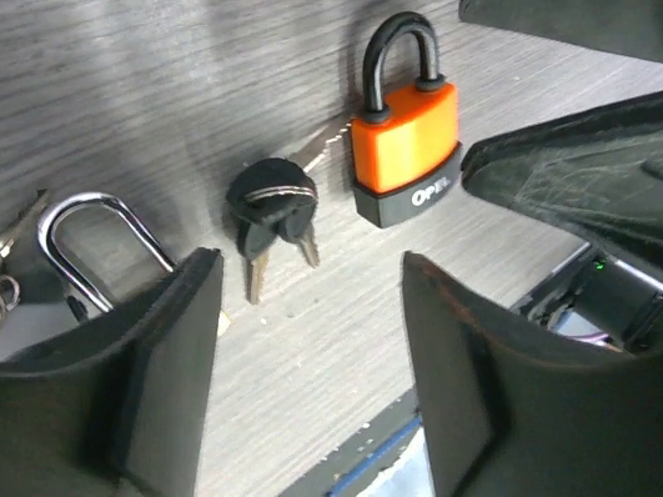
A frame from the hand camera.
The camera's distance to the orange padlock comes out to 7 in.
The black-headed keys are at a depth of 6 in.
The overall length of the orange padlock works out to 3 in.
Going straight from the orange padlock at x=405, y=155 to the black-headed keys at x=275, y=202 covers 2 in.
